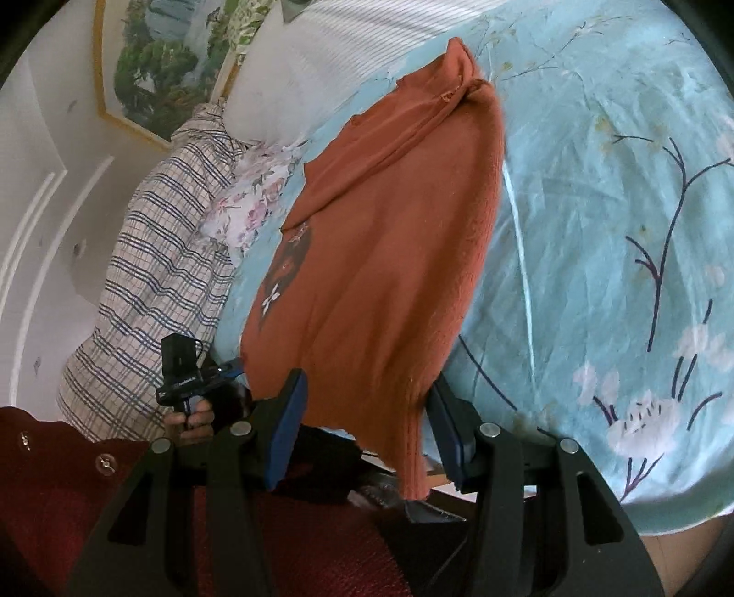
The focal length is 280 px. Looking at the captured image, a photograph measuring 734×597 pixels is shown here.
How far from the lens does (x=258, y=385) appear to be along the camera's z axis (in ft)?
1.039

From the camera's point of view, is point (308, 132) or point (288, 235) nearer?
point (288, 235)

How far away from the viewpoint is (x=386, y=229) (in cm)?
22.3

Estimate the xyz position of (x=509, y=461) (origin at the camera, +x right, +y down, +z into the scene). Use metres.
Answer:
(0.039, 0.043, 0.061)

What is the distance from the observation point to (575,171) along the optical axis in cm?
10.9

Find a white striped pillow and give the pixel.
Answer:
(344,46)

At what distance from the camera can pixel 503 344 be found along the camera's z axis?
11.4 cm

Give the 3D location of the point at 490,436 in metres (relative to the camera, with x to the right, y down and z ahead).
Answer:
(0.038, 0.040, 0.073)

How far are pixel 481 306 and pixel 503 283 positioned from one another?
0.016 metres

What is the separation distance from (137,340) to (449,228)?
2.509 ft

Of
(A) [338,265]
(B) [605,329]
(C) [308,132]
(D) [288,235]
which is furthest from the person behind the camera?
(C) [308,132]

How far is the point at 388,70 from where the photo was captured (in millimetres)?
471

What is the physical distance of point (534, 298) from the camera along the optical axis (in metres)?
0.110

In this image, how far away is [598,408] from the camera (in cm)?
7.1

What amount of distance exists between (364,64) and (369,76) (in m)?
0.034

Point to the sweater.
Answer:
[390,229]

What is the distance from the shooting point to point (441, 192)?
184mm

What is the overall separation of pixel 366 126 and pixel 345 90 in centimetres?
31.0

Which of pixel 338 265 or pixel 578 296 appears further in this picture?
pixel 338 265
